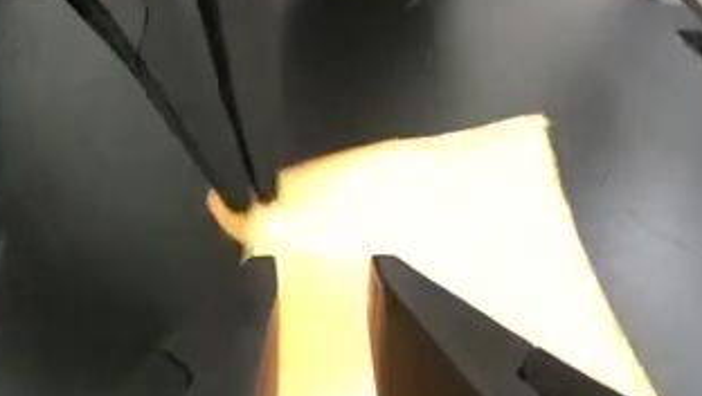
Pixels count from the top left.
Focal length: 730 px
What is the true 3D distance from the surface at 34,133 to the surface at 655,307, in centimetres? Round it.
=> Looks like 21 cm.
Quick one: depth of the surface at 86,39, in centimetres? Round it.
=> It's 25 cm away.
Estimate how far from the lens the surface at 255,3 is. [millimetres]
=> It's 132 mm away.
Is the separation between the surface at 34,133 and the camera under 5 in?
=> no
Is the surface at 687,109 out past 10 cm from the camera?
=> yes
